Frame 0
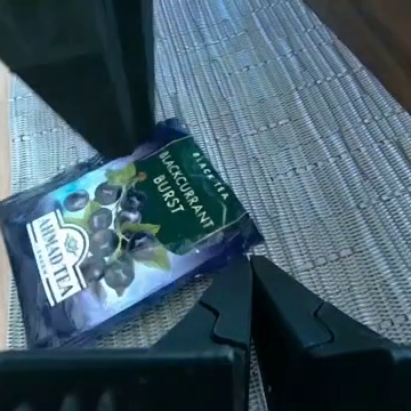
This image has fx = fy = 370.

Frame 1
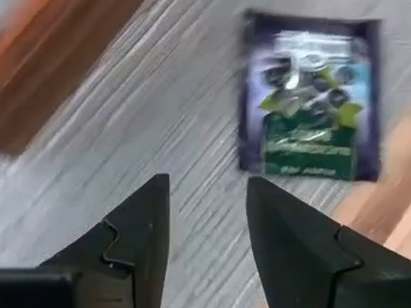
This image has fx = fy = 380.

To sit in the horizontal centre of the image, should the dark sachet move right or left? Left.
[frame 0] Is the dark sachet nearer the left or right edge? Left.
